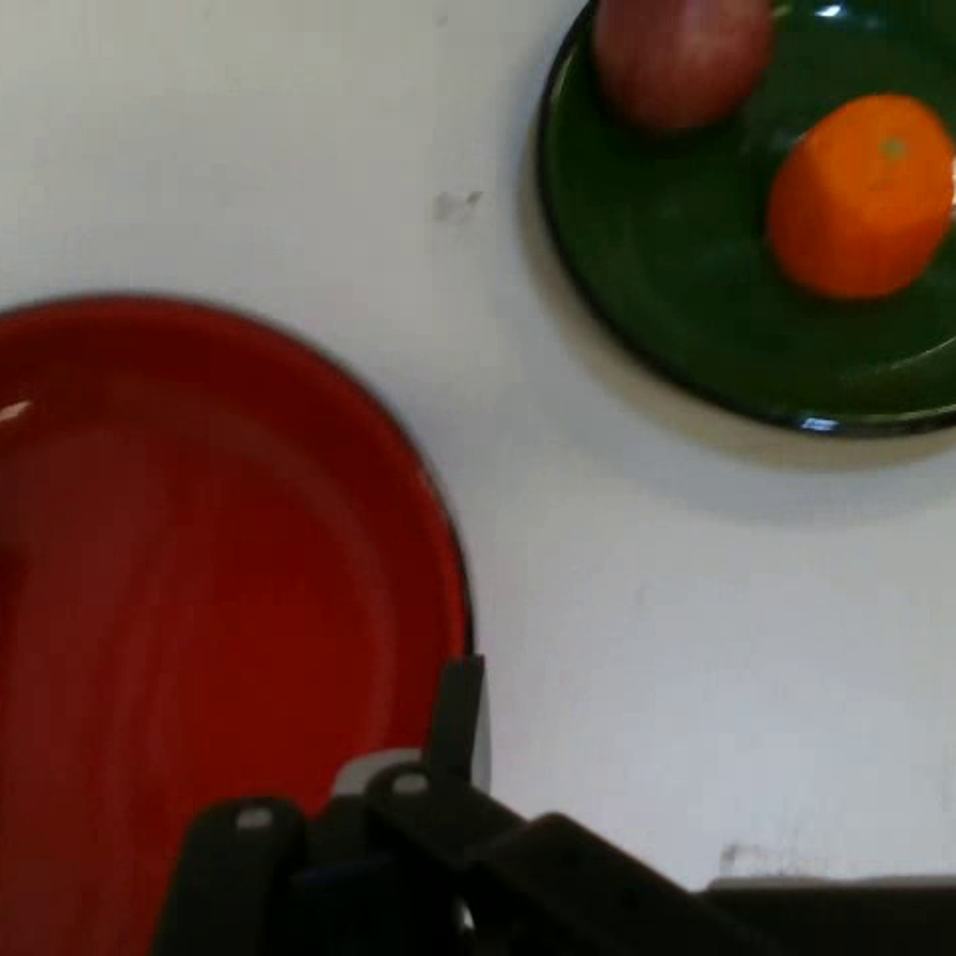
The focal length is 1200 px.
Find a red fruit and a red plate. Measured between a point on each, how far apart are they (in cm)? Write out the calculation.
Red fruit: at (680, 56), depth ≈ 43.1 cm
Red plate: at (190, 618), depth ≈ 41.1 cm
Difference in the image plane ≈ 26.0 cm
Depth difference = 43.1 − 41.1 = 2.0 cm
Distance = √(difference in the image plane² + depth difference²) = √(26.0² + 2.0²) = 26.1 cm
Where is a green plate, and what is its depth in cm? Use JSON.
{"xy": [690, 299], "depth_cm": 45.2}
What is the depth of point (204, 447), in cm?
42.9
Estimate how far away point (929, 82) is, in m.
0.486
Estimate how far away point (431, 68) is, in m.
0.492
